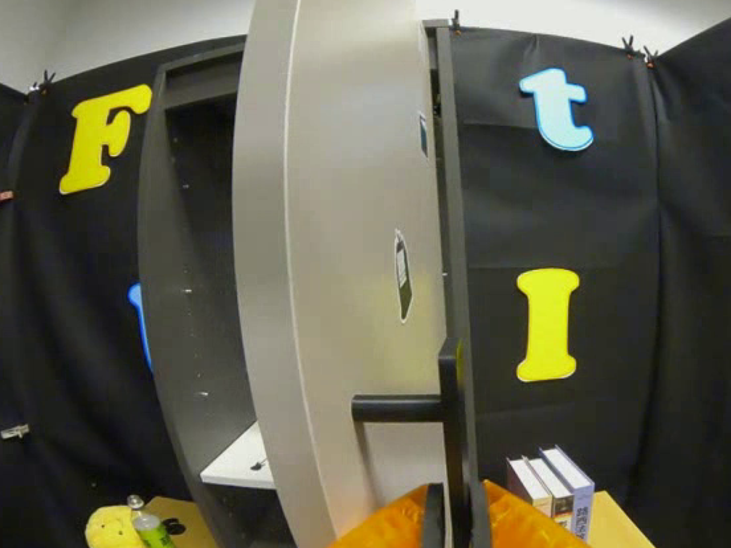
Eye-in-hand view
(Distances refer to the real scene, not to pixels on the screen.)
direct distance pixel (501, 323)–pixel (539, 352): 12 centimeters
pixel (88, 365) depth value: 84 centimeters
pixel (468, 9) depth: 95 centimeters
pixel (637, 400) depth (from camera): 88 centimeters
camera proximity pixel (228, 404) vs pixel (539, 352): pixel (228, 404)
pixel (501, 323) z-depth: 92 centimeters
